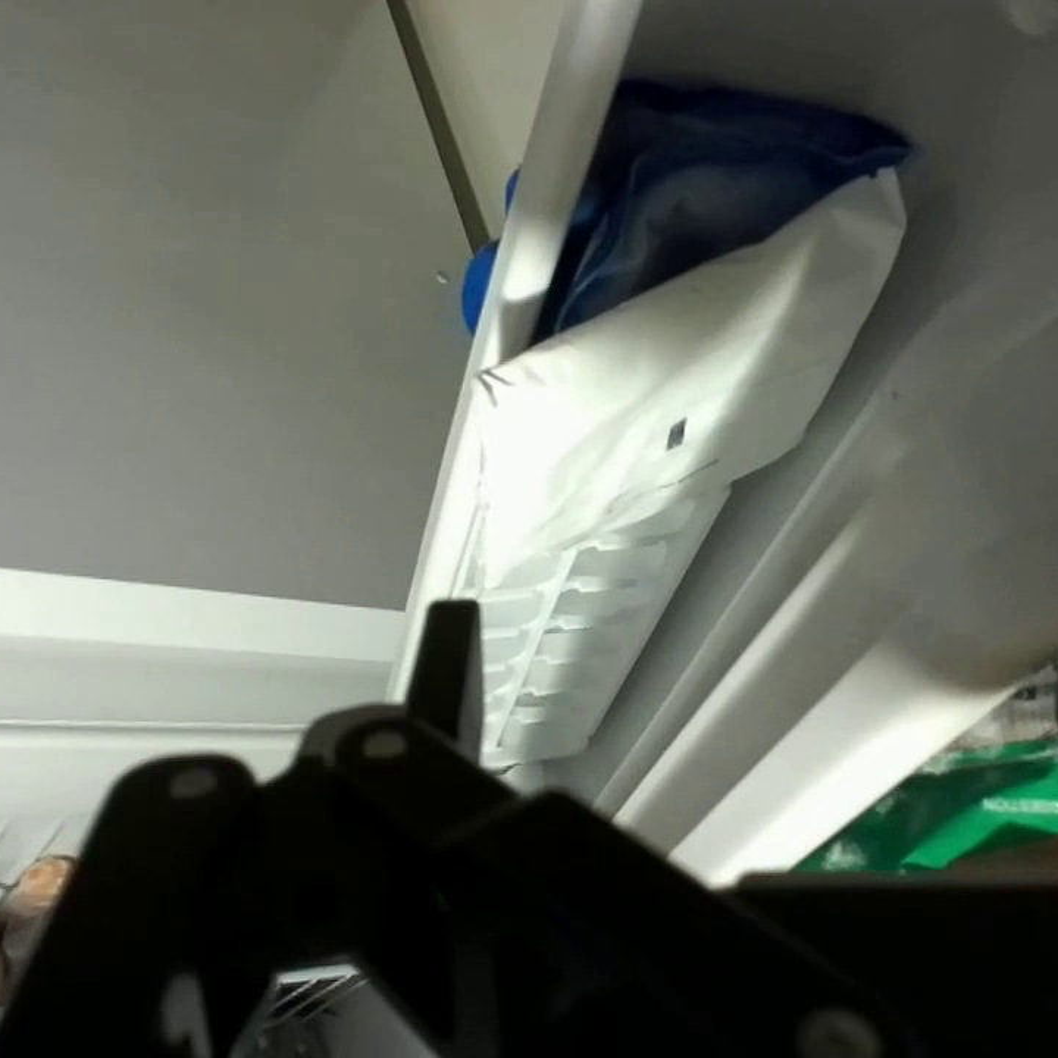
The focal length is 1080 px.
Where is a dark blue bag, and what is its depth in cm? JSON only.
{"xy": [732, 193], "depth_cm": 31.0}
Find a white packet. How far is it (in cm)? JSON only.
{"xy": [688, 397], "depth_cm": 33.1}
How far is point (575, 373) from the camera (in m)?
0.289
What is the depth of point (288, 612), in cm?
68.2
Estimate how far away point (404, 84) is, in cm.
119.7
